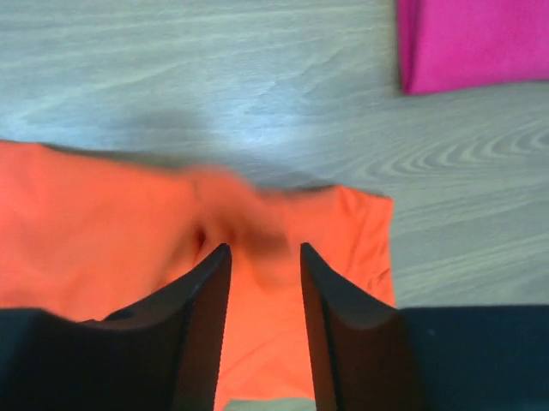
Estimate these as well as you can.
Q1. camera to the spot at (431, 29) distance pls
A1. 22.3 centimeters.

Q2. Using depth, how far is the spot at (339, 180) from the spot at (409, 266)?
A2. 10.2 centimeters.

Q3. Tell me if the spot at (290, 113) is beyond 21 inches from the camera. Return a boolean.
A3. False

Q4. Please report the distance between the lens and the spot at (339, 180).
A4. 25.8 centimeters.

